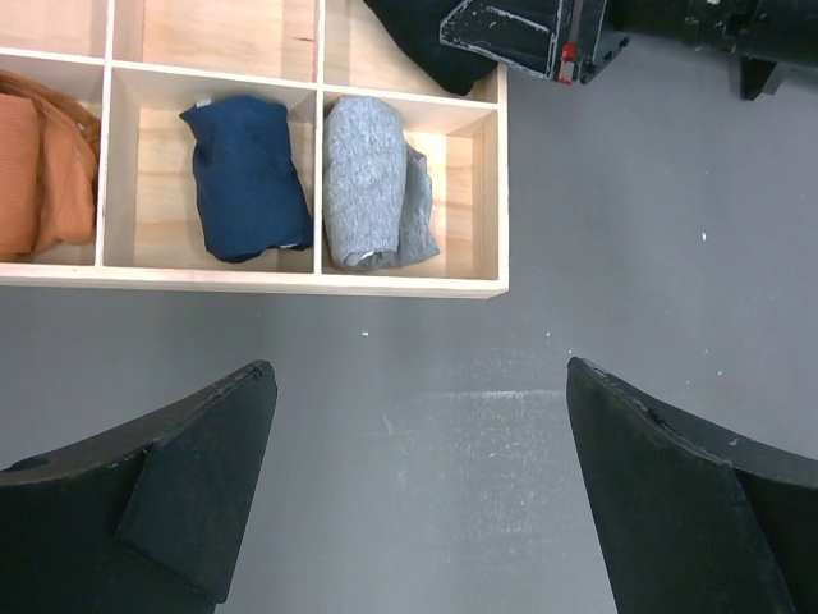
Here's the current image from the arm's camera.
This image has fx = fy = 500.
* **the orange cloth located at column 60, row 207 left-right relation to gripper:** Left
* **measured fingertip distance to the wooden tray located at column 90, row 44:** 309 mm
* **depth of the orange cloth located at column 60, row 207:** 269 mm
